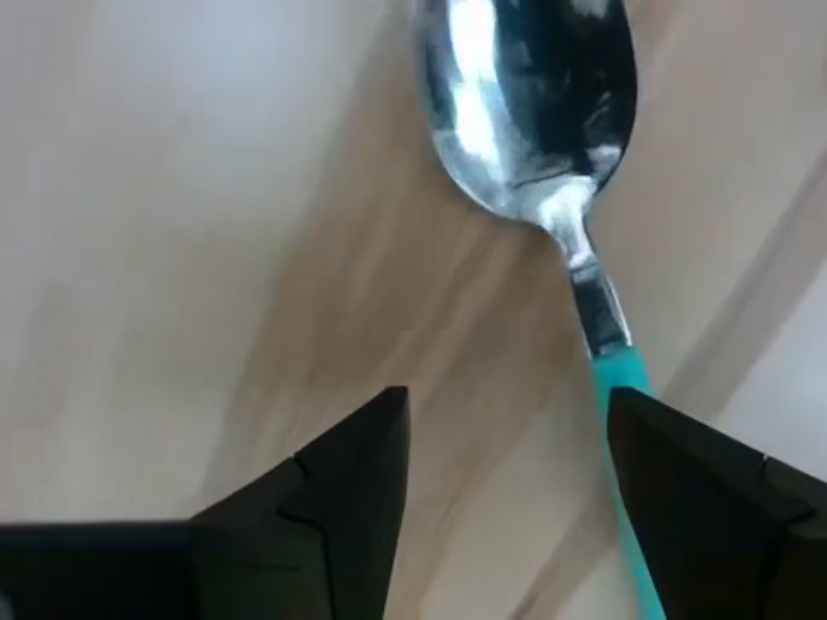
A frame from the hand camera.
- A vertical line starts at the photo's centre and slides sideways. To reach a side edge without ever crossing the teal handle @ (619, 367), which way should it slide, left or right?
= left
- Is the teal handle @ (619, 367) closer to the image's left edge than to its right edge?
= no
